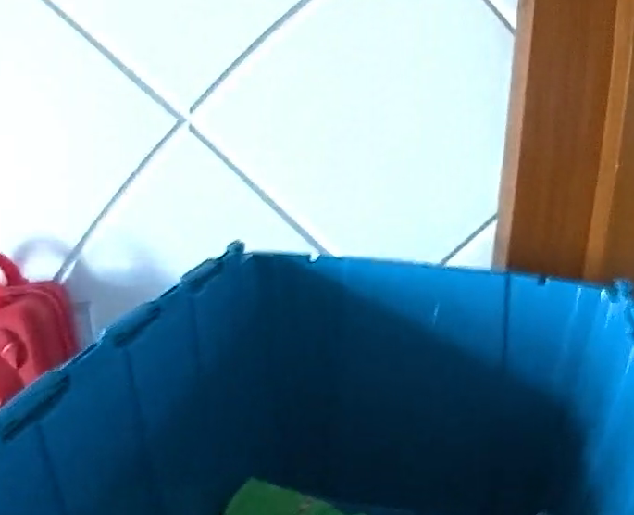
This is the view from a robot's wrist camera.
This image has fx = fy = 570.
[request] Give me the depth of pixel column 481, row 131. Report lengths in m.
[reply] 0.822 m
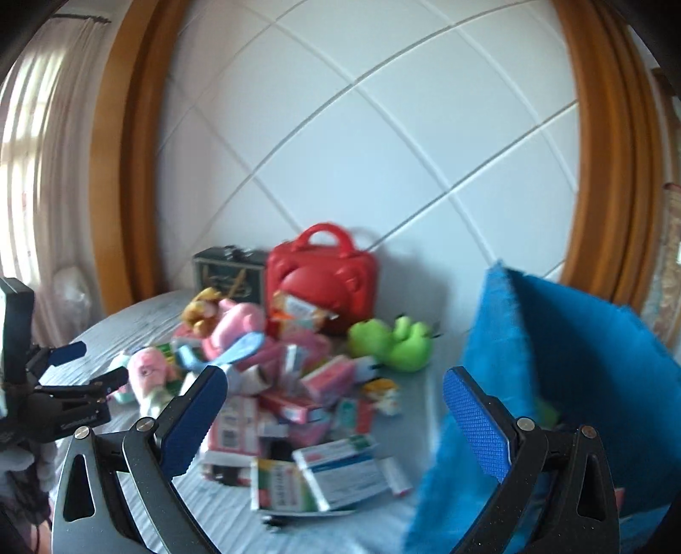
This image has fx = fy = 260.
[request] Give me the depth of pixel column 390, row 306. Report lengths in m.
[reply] 0.823 m
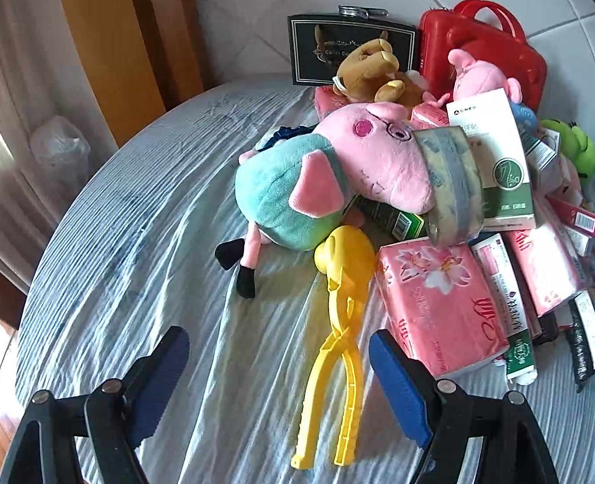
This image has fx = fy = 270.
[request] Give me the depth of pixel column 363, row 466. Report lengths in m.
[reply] 0.141 m
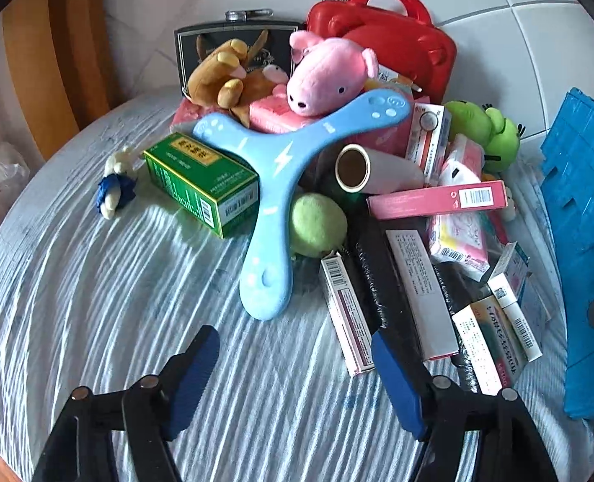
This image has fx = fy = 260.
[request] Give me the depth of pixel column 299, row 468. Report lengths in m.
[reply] 0.134 m
